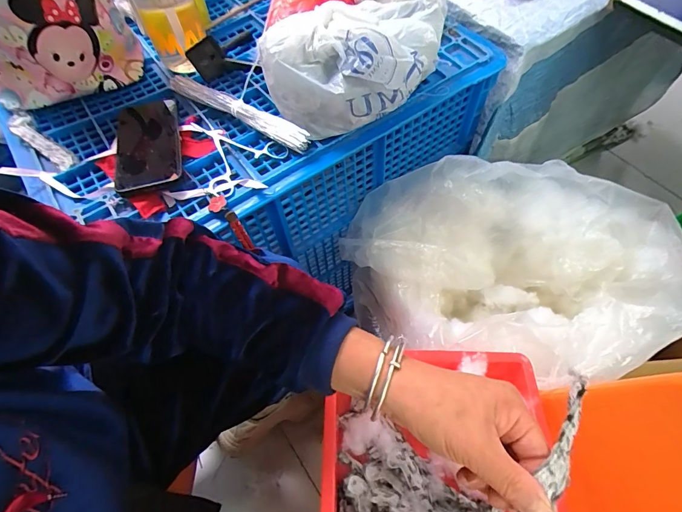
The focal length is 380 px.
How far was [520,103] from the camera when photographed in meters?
0.65

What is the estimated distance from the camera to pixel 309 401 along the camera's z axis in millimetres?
793

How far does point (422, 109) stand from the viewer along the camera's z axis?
20.36 inches

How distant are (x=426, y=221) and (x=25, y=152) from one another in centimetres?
54.5

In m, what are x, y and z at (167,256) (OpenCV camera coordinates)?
(-0.145, 0.000, 0.317)

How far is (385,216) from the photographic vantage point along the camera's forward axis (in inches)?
22.06

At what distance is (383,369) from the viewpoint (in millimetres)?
281

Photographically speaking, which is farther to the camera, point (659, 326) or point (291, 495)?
point (291, 495)

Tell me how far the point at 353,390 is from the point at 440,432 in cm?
7.3

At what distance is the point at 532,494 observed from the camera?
9.33 inches

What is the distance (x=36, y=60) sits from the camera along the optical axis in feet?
1.56

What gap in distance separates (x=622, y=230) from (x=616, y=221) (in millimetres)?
19

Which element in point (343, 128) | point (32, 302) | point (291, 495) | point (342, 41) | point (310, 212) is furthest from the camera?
point (291, 495)

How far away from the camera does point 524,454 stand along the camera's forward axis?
259 mm

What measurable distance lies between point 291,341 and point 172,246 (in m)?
0.13

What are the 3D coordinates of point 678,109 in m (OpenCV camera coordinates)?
(1.008, -0.436, 1.136)

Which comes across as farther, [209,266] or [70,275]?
[209,266]

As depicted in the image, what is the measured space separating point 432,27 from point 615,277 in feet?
1.50

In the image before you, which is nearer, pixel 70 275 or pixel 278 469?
pixel 70 275

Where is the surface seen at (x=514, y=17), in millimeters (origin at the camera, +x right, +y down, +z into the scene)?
(272, -375, 598)

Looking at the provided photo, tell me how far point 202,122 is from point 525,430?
0.50m

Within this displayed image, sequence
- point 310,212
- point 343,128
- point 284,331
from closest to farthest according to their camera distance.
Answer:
1. point 284,331
2. point 343,128
3. point 310,212

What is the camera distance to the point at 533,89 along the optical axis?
643mm
